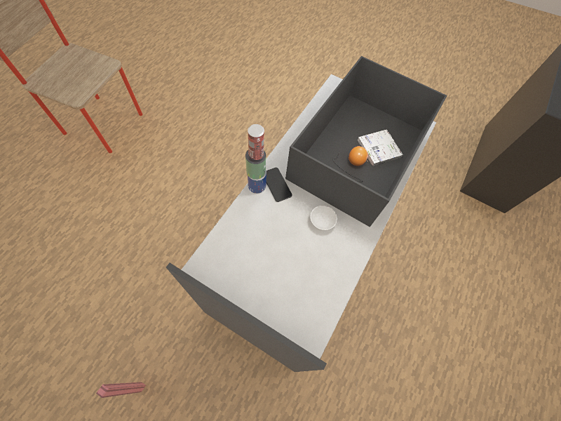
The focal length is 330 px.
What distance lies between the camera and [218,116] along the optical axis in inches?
99.58

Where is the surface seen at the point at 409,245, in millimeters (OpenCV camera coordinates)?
(837, 226, 2145)

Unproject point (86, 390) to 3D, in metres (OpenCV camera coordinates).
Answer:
(-0.987, 0.915, 1.678)

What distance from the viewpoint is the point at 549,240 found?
2.223 meters

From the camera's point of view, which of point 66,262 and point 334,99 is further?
point 66,262

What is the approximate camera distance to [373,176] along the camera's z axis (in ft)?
4.676

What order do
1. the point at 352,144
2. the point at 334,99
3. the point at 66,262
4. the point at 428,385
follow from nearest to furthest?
the point at 334,99 < the point at 352,144 < the point at 428,385 < the point at 66,262

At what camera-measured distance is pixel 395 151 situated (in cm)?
146.5

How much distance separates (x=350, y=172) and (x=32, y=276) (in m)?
1.887

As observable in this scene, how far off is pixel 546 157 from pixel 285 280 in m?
1.673

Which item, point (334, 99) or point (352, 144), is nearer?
point (334, 99)

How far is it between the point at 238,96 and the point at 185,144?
60.7cm

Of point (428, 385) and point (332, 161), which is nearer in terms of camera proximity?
point (332, 161)

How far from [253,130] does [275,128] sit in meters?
1.501

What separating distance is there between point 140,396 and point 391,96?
6.293ft

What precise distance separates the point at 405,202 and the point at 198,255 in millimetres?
1599

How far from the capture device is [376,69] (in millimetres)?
1443

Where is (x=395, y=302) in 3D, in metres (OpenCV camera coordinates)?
(0.686, 0.548, 1.974)

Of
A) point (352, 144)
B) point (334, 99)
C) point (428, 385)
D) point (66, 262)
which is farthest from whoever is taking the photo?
point (66, 262)

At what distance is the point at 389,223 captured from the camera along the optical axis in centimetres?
220.7

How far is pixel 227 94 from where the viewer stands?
8.644 feet

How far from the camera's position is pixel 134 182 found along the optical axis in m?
2.230

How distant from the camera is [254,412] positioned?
1.680 metres
